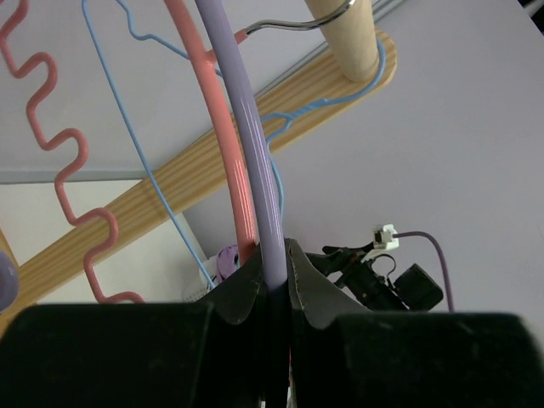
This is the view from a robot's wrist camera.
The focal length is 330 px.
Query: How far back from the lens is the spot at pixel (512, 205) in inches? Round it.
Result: ~28 inches.
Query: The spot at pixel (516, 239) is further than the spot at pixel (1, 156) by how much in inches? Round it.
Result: ~7 inches.
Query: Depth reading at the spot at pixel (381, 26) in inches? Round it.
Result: ~30 inches.
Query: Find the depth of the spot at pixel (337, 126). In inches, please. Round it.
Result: ~33 inches.
